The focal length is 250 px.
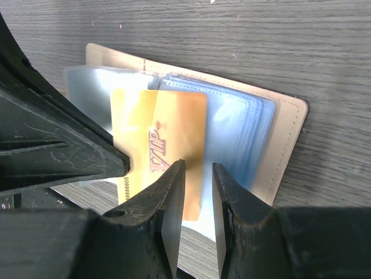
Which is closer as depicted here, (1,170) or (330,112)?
(330,112)

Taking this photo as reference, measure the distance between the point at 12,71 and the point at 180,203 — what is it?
0.114m

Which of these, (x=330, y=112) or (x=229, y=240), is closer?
(x=229, y=240)

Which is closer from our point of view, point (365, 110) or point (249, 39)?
point (365, 110)

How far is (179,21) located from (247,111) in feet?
0.250

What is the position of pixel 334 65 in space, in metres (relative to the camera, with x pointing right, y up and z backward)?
(0.071, 0.035, -0.115)

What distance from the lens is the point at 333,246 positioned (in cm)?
3.0

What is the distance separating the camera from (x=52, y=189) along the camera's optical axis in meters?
0.289

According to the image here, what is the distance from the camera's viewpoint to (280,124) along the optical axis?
13.2 centimetres

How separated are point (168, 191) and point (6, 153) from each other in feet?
0.313

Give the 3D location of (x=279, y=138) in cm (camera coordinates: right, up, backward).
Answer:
(5.1, 0.1, -13.3)

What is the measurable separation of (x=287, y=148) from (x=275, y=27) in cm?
6.4

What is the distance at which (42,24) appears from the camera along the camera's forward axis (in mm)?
255

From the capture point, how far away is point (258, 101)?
13.1 centimetres

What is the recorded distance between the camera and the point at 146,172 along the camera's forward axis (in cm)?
15.7

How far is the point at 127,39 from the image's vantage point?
0.625 ft

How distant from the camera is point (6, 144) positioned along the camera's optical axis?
0.140 meters

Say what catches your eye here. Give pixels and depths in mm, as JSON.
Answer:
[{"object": "gold-orange credit card", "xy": [168, 124], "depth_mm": 146}]
